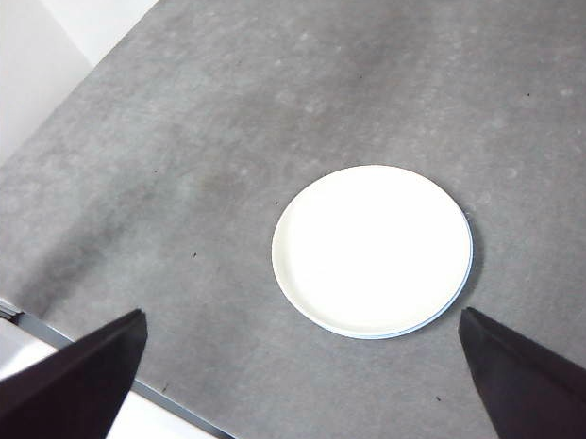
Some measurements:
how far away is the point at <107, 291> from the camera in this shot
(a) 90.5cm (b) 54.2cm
(b) 54.2cm
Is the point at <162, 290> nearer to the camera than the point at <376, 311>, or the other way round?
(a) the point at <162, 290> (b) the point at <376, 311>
(b) the point at <376, 311>
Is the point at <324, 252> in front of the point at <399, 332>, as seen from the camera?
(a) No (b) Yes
(a) No
